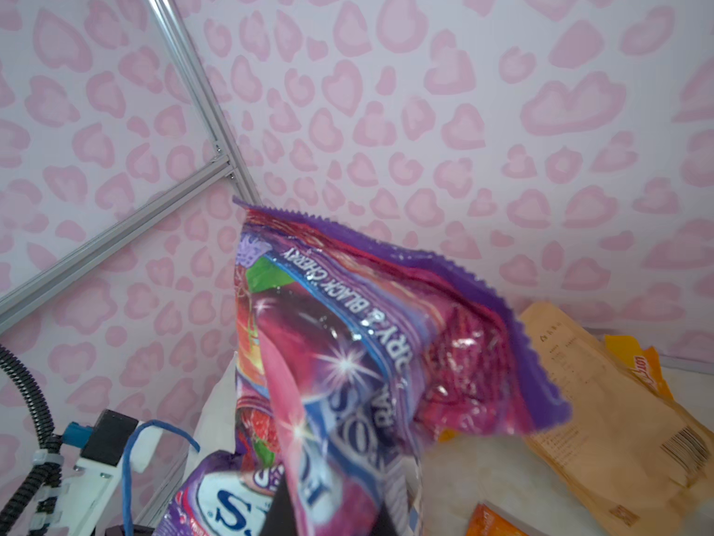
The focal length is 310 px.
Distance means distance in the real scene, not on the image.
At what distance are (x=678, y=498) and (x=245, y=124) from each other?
80.6 cm

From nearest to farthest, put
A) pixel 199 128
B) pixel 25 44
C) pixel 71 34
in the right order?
1. pixel 25 44
2. pixel 71 34
3. pixel 199 128

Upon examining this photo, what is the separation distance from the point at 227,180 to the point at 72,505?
0.612 m

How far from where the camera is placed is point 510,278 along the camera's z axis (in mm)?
589

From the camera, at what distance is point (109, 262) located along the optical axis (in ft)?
1.627

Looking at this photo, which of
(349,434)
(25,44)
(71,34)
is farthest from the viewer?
(71,34)

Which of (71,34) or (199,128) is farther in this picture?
(199,128)

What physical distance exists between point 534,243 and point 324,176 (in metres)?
0.385

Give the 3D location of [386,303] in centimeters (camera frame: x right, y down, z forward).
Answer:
(0.8, 0.9, 8.8)

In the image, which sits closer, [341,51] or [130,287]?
[341,51]

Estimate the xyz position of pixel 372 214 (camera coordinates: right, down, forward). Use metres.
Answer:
(0.028, -0.099, 0.632)

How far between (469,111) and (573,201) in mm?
189

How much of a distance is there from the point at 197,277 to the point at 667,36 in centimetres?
76.0

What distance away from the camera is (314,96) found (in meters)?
0.540

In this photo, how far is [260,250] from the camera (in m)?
0.110

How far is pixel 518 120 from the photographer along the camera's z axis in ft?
1.470

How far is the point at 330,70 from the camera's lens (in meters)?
0.506

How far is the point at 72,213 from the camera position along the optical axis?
446 mm

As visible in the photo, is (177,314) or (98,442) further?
(177,314)

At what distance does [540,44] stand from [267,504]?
0.501 m

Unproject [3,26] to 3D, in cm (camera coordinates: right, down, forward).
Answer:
(-47.0, -30.1, 37.1)

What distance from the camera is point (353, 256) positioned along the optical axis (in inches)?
4.06

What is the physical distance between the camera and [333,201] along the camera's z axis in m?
0.653
